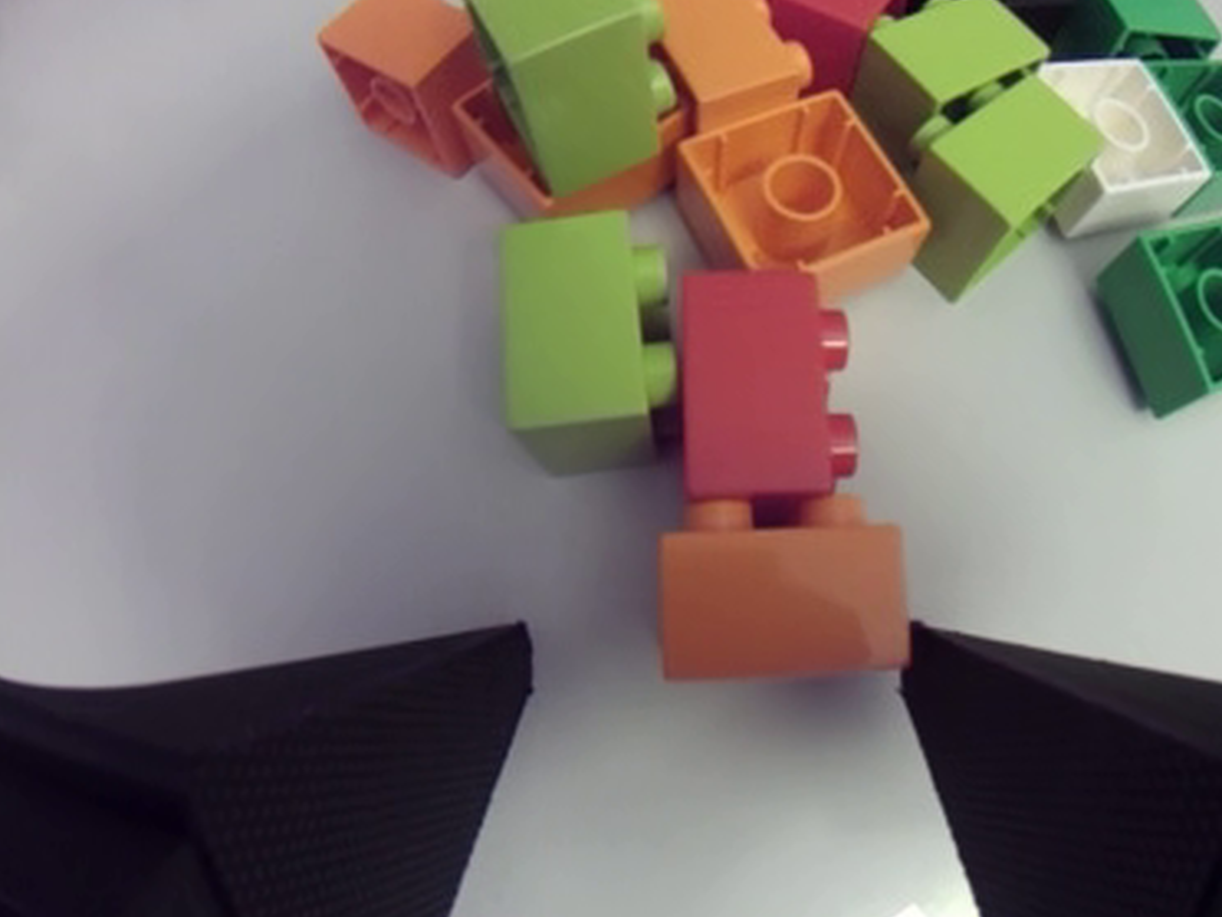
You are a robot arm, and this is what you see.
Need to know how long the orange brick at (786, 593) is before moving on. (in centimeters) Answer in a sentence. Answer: Measured end to end, the orange brick at (786, 593) is approximately 3.1 centimeters.
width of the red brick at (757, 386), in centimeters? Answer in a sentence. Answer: For the red brick at (757, 386), the width is 2.0 centimeters.
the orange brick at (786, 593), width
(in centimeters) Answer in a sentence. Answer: The physical width of the orange brick at (786, 593) comes out to 1.9 centimeters.
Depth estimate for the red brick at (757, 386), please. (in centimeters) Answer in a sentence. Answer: From the look of it, the red brick at (757, 386) is 9.9 centimeters from the camera.
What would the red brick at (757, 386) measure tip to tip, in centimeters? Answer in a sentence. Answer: The estimate for the length of the red brick at (757, 386) is 3.2 centimeters.
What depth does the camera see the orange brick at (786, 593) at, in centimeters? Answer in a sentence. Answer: The distance between the lens and the orange brick at (786, 593) is 9.3 centimeters.
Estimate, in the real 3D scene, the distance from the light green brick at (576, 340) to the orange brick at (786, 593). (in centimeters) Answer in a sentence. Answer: The distance of the light green brick at (576, 340) from the orange brick at (786, 593) is about 4.4 centimeters.
